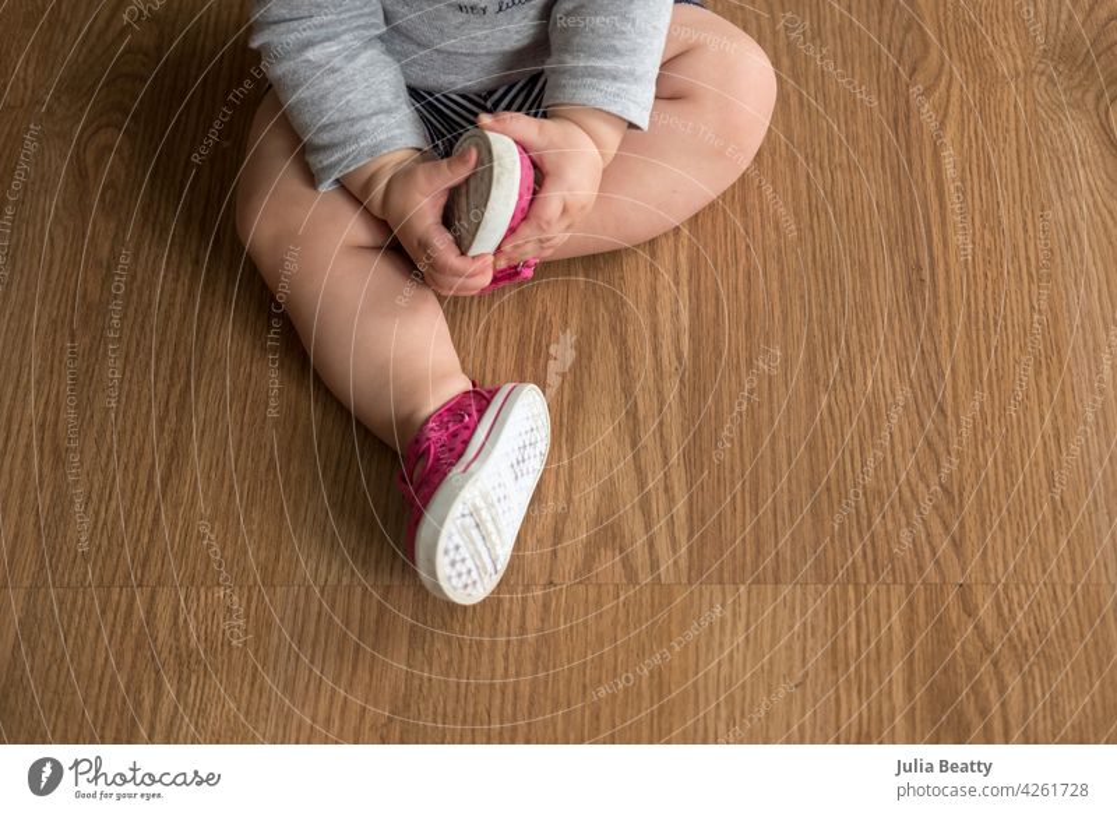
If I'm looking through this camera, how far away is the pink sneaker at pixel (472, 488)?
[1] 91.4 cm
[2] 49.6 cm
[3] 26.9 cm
1
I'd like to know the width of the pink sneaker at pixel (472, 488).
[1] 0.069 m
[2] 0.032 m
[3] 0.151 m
1
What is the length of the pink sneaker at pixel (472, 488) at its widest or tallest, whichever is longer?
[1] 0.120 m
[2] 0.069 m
1
